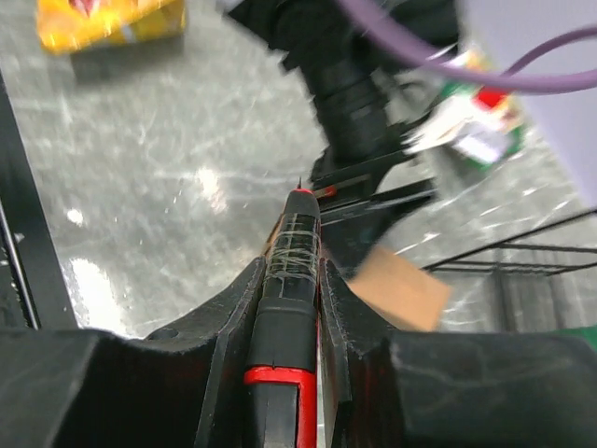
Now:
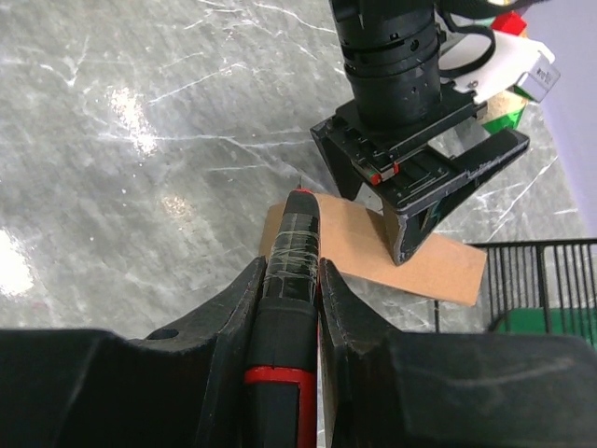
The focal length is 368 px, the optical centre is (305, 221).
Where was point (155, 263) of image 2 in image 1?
[183, 263]
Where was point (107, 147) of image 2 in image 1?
[159, 181]
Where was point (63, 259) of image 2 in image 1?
[121, 254]
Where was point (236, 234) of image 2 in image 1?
[246, 246]
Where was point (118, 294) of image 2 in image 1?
[154, 283]
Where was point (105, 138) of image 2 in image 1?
[158, 176]
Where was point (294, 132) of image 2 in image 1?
[297, 171]
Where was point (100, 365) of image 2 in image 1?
on the gripper
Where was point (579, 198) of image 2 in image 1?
out of view
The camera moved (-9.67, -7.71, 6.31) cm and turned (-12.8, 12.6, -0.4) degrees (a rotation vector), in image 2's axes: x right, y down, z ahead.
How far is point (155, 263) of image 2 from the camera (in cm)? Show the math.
Same point in image 1: (183, 263)
Lens distortion: small
Corrected for the turn = (183, 263) rotated by (12.8, -12.6, 0.4) degrees = (84, 179)
Disparity in y = 179 - 263 = -84 px
Pixels from centre = 179 - 221 = -42 px
Depth = (focal length × move down - pixels from centre × move ahead) / disparity = (368 × (-7.71) - (-42) × 6.31) / (-84) = (-2837.28 - (-265.02)) / (-84) = -2572.26 / (-84) = 30.6 cm
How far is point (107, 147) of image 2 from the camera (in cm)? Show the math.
Same point in image 1: (159, 181)
Lens distortion: small
Corrected for the turn = (159, 181) rotated by (12.8, -12.6, 0.4) degrees = (43, 81)
Disparity in y = 81 - 147 = -66 px
Pixels from centre = 81 - 221 = -140 px
Depth = (focal length × move down - pixels from centre × move ahead) / disparity = (368 × (-7.71) - (-140) × 6.31) / (-66) = (-2837.28 - (-883.4)) / (-66) = -1953.88 / (-66) = 29.6 cm
